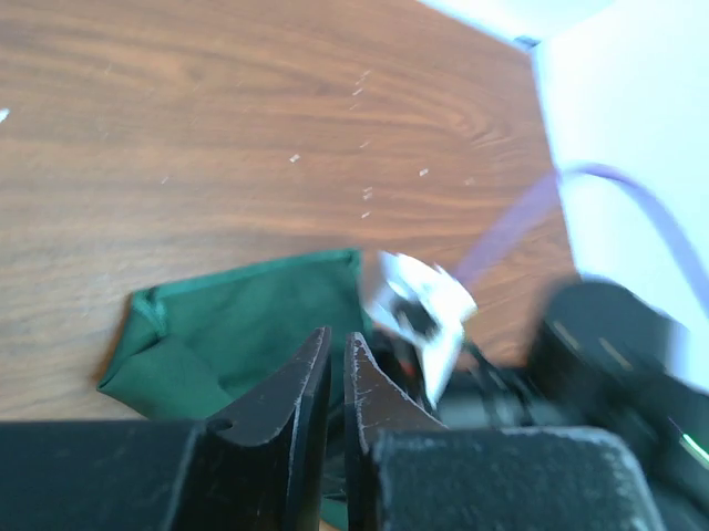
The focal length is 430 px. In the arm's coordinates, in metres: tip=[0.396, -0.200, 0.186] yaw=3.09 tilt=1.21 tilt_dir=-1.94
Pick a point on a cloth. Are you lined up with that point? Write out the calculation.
Cloth: at (203, 337)
Spot straight below the gripper: (181, 358)
Offset right in the picture ≈ 0.015 m
Offset up in the picture ≈ 0.015 m
Picture right, in the arm's axes = (cos(yaw), sin(yaw)) = (cos(3.09), sin(3.09)) = (-0.999, 0.052)
Picture up, in the arm's axes = (-sin(yaw), cos(yaw)) = (-0.052, -0.999)
Move = offset right × picture right + offset up × picture up = 0.015 × (-0.999, 0.052) + 0.015 × (-0.052, -0.999) = (-0.016, -0.014) m
New position = tip + move = (0.396, -0.200) + (-0.016, -0.014) = (0.380, -0.214) m
Length of the move = √((-0.016)² + (-0.014)²) = 0.021 m
Lined up (within 0.02 m)? 0.021 ≥ 0.02, so no
